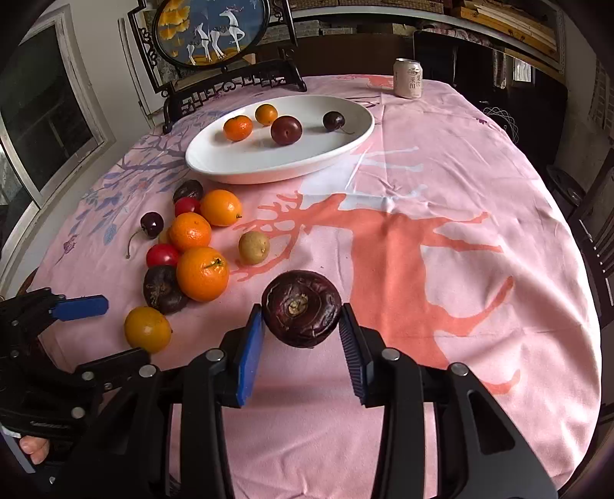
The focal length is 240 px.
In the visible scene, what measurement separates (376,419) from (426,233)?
141 mm

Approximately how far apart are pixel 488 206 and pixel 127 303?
365 millimetres

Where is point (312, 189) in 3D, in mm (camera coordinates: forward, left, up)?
(232, -8, 62)

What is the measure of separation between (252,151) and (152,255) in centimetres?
19.1

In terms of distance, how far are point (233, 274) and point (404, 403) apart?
0.518 ft

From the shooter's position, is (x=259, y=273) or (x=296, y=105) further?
(x=296, y=105)

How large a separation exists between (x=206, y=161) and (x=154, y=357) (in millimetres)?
244

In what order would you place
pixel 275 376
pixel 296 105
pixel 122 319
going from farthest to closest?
pixel 296 105 → pixel 122 319 → pixel 275 376

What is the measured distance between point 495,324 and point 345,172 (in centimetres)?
20.3

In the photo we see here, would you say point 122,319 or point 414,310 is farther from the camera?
point 122,319

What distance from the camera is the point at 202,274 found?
0.486ft

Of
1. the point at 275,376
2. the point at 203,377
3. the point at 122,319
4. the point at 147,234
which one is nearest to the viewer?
the point at 203,377

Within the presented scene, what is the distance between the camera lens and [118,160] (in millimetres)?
996

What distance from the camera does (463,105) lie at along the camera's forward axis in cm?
34.8

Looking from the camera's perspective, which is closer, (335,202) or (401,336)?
(401,336)

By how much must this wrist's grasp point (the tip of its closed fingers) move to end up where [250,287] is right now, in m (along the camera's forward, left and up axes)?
(0.043, 0.041, 0.009)

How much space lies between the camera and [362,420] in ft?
0.328

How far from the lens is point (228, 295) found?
0.171 meters

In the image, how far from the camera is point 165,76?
1.081 metres

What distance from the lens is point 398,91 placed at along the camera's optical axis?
39.5cm

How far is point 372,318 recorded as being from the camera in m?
0.143

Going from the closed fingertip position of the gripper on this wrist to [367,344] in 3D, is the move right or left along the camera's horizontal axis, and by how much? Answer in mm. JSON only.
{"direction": "right", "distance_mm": 23}

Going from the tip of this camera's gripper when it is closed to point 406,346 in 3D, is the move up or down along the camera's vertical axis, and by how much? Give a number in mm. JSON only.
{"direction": "down", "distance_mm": 23}

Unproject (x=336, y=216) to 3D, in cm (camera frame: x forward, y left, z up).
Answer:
(20.3, -2.8, 3.0)

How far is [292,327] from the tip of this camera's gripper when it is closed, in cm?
2.4

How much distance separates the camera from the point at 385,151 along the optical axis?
0.842 feet

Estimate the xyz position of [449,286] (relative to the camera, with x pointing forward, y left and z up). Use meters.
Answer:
(0.143, -0.103, -0.025)
